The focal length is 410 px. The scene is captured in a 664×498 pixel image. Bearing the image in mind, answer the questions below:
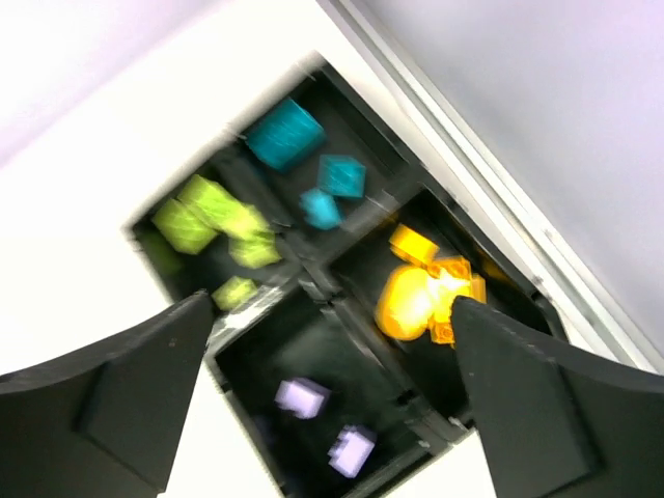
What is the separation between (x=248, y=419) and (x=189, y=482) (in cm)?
14.5

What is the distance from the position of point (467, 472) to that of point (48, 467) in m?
0.36

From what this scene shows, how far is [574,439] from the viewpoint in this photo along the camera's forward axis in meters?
0.07

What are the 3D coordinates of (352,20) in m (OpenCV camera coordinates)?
(0.028, -0.262, 0.469)

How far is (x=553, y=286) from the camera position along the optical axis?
1.192ft

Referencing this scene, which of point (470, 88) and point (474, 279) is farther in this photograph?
point (470, 88)

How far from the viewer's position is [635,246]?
31.1cm

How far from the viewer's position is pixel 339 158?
41.9 cm

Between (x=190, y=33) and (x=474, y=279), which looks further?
(x=190, y=33)

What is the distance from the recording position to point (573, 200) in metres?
0.35

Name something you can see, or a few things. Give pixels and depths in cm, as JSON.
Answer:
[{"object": "tray", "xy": [312, 272], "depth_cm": 32.2}]

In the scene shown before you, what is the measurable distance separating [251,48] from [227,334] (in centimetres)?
33.6

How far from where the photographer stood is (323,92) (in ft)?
1.37

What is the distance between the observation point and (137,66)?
0.51m

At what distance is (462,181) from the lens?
0.39 meters

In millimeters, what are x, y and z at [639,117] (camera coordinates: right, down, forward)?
(180, -75, 234)

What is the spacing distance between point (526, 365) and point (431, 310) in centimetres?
23.9

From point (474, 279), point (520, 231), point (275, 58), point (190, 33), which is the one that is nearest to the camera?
point (474, 279)
